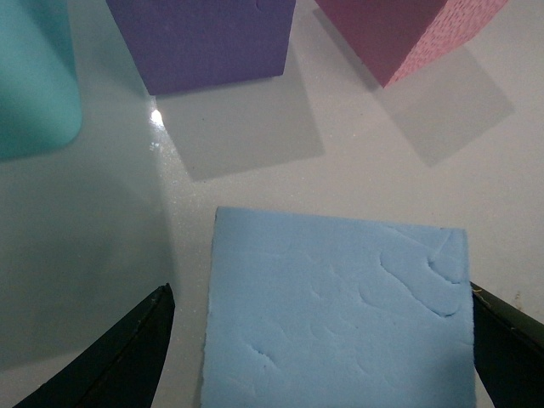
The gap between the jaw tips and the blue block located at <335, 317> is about 0.029 m.
